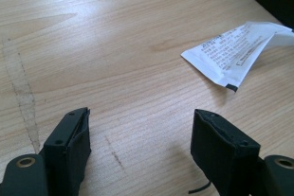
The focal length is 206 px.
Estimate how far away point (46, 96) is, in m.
0.119
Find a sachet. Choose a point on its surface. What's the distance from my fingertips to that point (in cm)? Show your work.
Where the fingertips would meet: at (141, 125), depth ≈ 11.2 cm
Sachet: at (237, 50), depth ≈ 13.9 cm
Ahead = object depth − fingertip depth = 13.9 − 11.2 = 2.7 cm
Right of the fingertips ≈ 6.8 cm
Down from the fingertips ≈ -4.9 cm
Straight-line distance = √(ahead² + right² + down²) = √(2.7² + 6.8² + (-4.9)²) = 8.8 cm
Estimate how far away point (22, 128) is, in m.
0.109
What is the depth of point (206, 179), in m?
0.105
